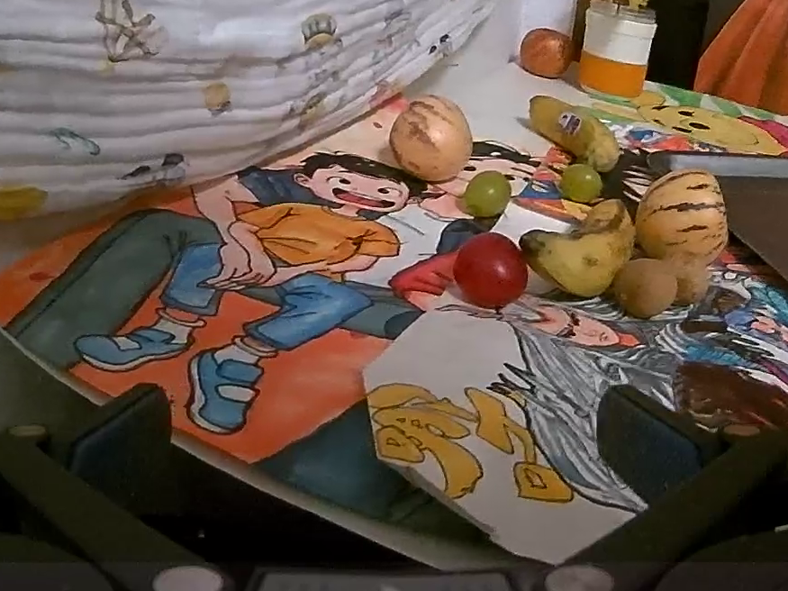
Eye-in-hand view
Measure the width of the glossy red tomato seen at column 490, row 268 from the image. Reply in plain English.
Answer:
The glossy red tomato seen at column 490, row 268 is roughly 3.0 cm across.
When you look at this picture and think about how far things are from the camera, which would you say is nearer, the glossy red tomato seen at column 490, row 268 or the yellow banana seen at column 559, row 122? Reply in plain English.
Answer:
Of the glossy red tomato seen at column 490, row 268 and the yellow banana seen at column 559, row 122, the shallower in depth is the glossy red tomato.
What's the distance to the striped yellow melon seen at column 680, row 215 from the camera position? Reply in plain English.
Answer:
In this image, the depth of the striped yellow melon seen at column 680, row 215 is roughly 31.1 cm.
